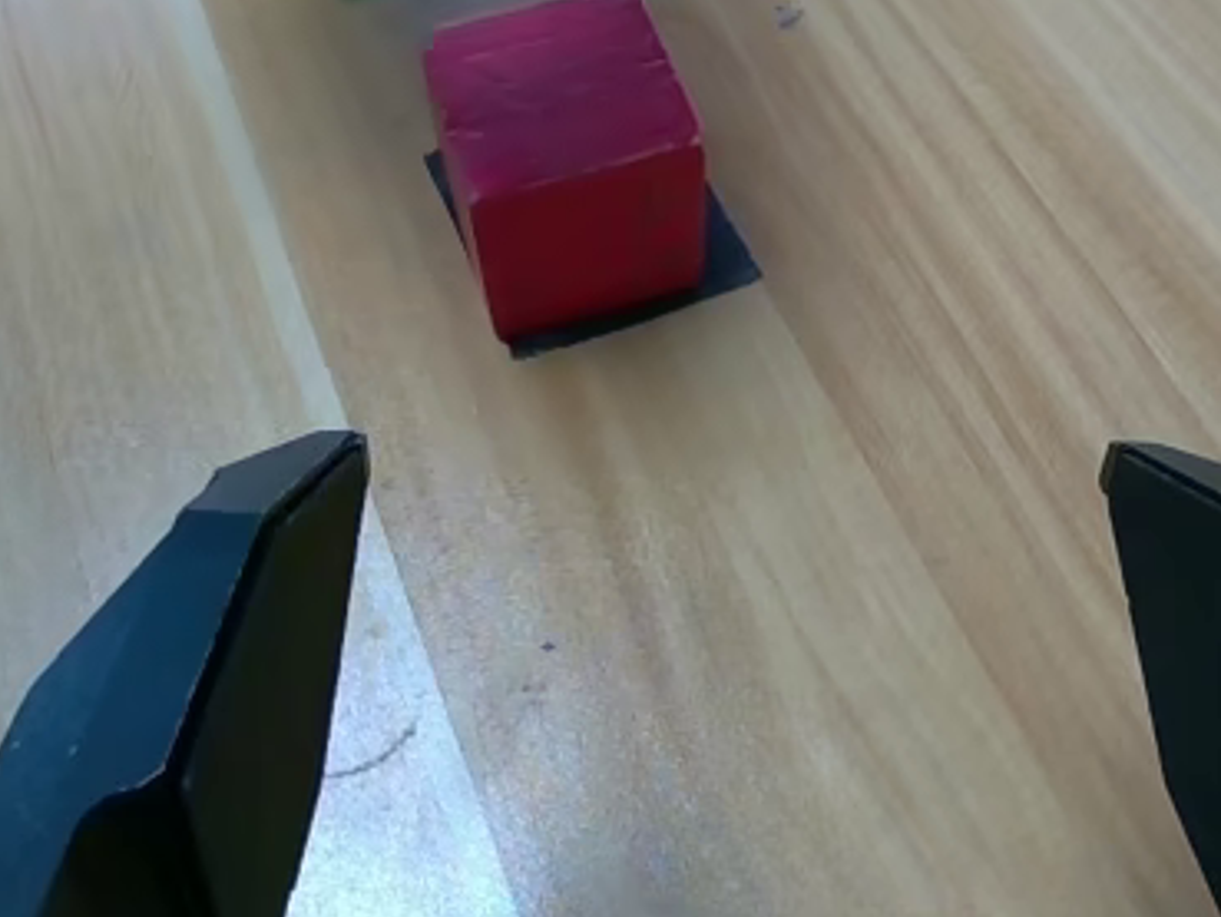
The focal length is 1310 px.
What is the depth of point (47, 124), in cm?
27.4
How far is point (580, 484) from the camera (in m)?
0.224
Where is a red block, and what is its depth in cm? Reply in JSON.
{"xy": [567, 120], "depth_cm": 21.3}
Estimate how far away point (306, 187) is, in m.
0.261
